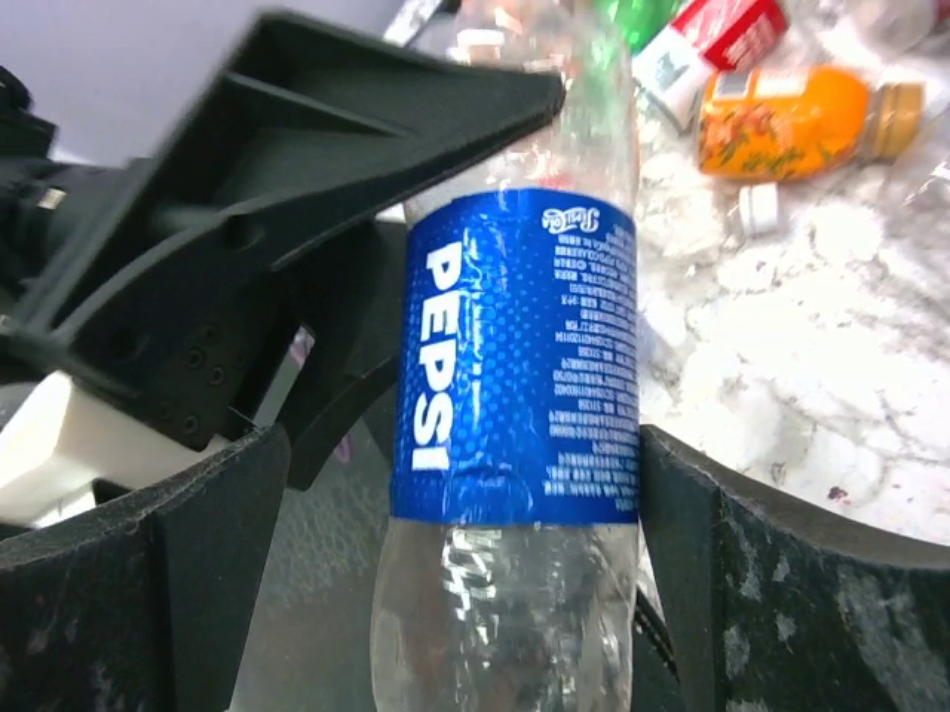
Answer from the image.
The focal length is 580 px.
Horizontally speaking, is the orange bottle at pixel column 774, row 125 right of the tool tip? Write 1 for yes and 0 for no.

1

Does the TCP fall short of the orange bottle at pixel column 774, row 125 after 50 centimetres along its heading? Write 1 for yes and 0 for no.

0

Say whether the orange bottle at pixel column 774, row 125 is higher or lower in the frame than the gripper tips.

higher

